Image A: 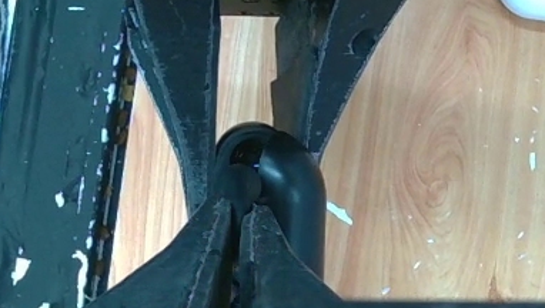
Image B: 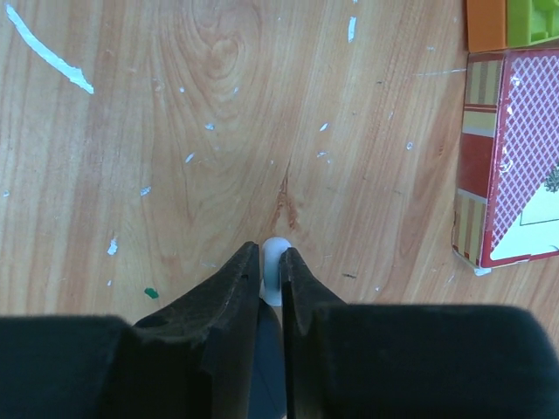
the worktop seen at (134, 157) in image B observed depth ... 13.9 centimetres
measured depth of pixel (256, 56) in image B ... 13.7 centimetres
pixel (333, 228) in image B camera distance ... 16.5 centimetres
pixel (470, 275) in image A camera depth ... 31.5 centimetres
